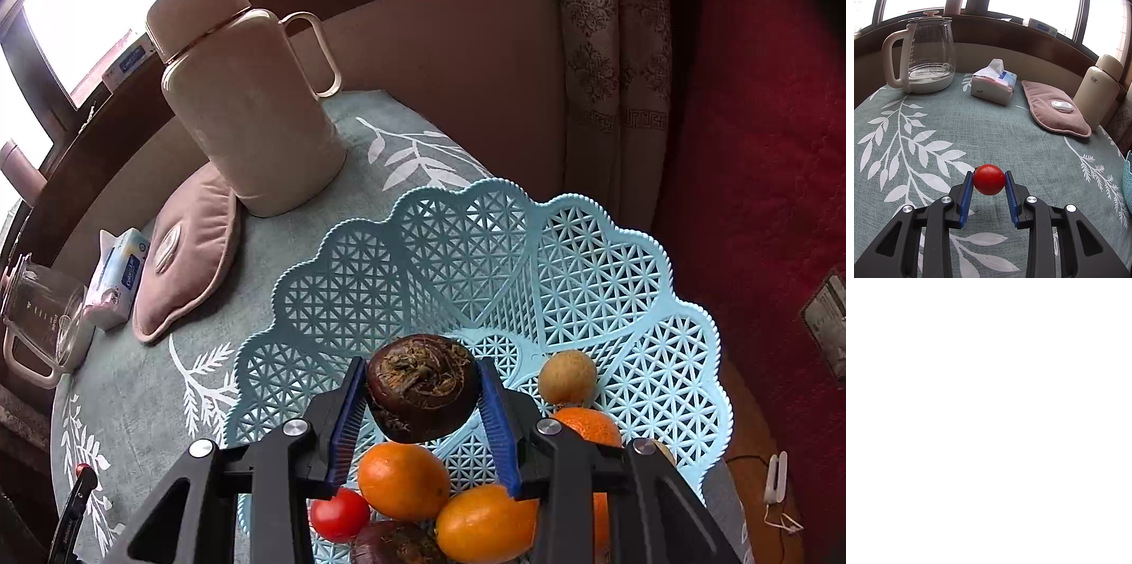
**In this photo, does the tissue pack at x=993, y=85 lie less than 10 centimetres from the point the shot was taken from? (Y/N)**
N

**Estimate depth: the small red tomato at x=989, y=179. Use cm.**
10.9

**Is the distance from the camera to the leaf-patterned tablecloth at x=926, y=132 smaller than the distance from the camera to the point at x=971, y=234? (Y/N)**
N

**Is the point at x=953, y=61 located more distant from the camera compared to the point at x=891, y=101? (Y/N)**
Y

